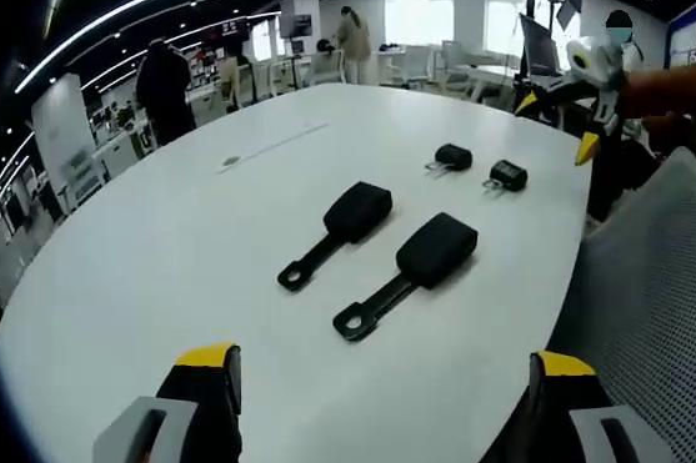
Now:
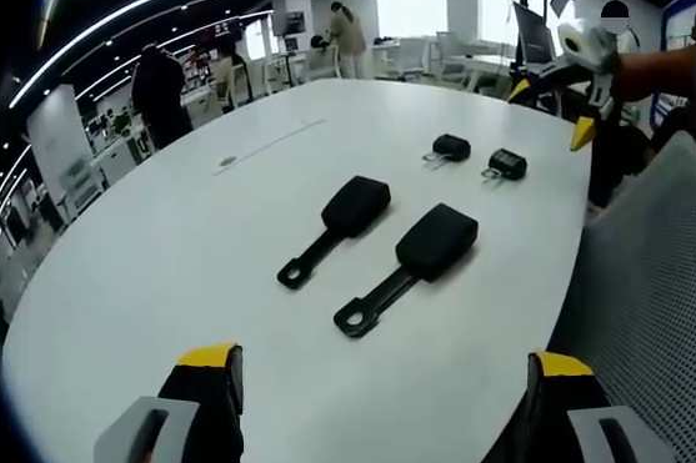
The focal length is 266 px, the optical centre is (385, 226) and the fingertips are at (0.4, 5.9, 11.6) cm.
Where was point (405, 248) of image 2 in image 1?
[405, 256]
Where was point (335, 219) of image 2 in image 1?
[337, 223]
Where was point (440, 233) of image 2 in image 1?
[440, 242]
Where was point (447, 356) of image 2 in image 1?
[445, 363]
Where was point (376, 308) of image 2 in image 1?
[375, 313]
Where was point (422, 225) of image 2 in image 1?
[423, 233]
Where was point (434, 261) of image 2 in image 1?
[434, 268]
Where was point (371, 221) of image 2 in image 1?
[373, 227]
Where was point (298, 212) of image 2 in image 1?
[300, 213]
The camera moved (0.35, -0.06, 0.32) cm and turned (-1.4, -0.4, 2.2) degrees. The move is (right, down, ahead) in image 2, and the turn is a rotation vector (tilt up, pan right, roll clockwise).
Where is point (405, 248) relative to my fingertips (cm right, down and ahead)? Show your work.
In image 1: (405, 256)
Lens distortion: small
Without the rotation = (405, 256) rotated by (1.4, 0.4, -2.2) degrees = (408, 249)
Disparity in x = 408 - 405 = 3 px, too small to triangulate
Depth by eye ≈ 24.2 cm
Right of the camera = (x - centre x) * depth / focal length = (405 - 385) * 24.2 / 266 = 1.8 cm
Down from the camera = (y - centre y) * depth / focal length = (248 - 226) * 24.2 / 266 = 2.0 cm
Offset = (right, down, depth) - fingertips = (1.8, 2.0, 24.2) - (0.4, 5.9, 11.6) = (1.4, -3.9, 12.6) cm
Would the fingertips close on that exact spot? no
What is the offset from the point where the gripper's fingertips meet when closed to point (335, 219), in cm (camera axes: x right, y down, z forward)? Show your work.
In image 1: (337, 223)
Lens distortion: small
Without the rotation = (337, 223) rotated by (1.4, 0.4, -2.2) degrees = (339, 218)
Disparity in x = 339 - 335 = 4 px, too small to triangulate
Depth by eye ≈ 28.1 cm
Right of the camera = (x - centre x) * depth / focal length = (335 - 385) * 28.1 / 266 = -5.3 cm
Down from the camera = (y - centre y) * depth / focal length = (219 - 226) * 28.1 / 266 = -0.7 cm
Offset = (right, down, depth) - fingertips = (-5.3, -0.7, 28.1) - (0.4, 5.9, 11.6) = (-5.7, -6.6, 16.5) cm
Would the fingertips close on that exact spot? no
